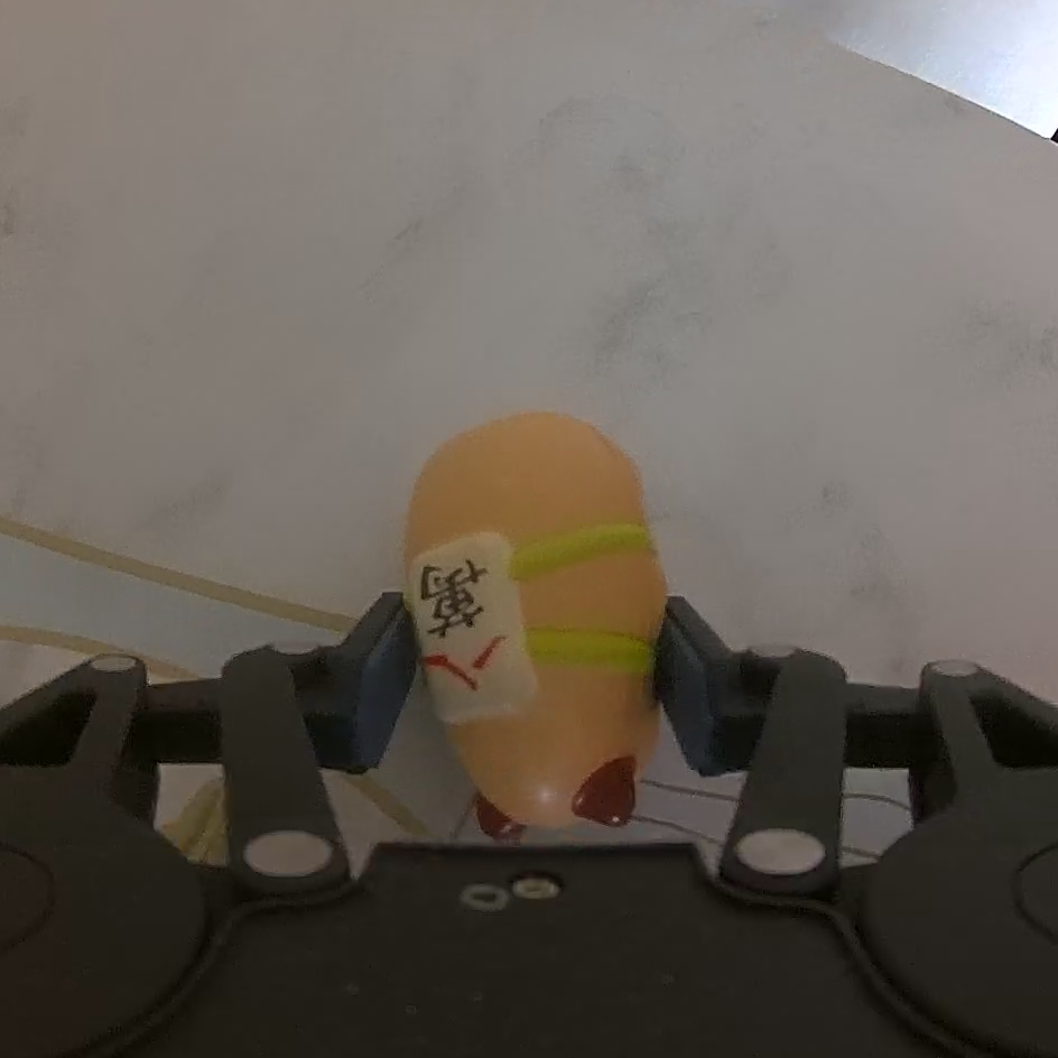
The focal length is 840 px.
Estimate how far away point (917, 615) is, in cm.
19.8
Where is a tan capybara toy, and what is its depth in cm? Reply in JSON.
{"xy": [534, 575], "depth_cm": 11.8}
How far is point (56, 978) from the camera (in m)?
0.039
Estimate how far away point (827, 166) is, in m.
0.287
